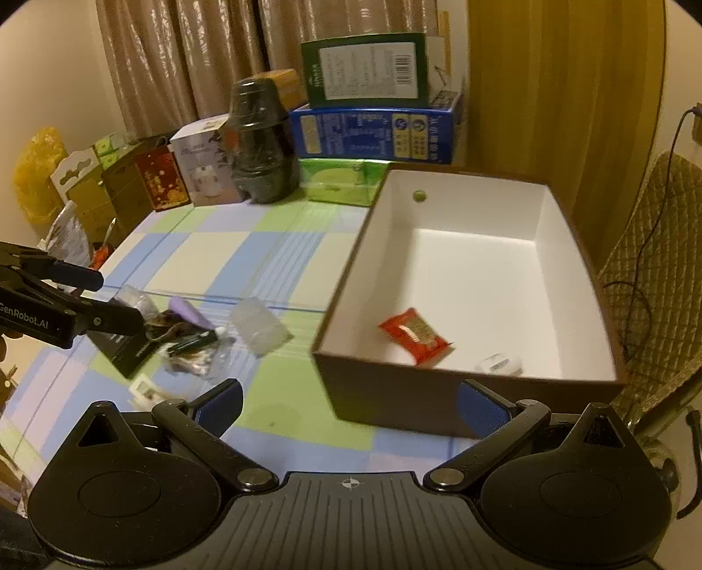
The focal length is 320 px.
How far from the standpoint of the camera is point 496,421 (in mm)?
98

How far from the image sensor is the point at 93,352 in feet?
1.35

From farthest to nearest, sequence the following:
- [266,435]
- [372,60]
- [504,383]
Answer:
[372,60] → [266,435] → [504,383]

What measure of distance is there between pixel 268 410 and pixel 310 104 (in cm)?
48.4

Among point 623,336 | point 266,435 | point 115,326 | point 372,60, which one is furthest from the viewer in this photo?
point 623,336

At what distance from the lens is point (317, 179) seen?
1.926 feet

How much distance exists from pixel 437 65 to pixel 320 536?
632 millimetres

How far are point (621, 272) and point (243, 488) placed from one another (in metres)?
0.89

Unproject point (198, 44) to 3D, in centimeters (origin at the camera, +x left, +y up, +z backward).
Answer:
(75.7, 129.9, -112.3)

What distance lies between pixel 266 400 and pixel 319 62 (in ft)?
1.66

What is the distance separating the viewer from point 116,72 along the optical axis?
1.20 metres

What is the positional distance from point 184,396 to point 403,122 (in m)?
0.50

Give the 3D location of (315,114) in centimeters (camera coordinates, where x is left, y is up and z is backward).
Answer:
(5.9, 32.5, -49.5)

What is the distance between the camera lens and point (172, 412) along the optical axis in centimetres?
7.9

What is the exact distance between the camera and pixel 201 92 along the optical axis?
131.8 centimetres

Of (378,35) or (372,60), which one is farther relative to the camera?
(372,60)

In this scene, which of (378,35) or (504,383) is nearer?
(504,383)

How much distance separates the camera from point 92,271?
0.22m

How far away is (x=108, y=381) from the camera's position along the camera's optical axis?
37.2cm

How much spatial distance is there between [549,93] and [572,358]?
1.916ft

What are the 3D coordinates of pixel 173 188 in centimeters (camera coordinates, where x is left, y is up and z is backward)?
(41.9, 27.6, -66.8)

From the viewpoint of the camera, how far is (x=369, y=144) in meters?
0.51

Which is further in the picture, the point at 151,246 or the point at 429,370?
the point at 151,246
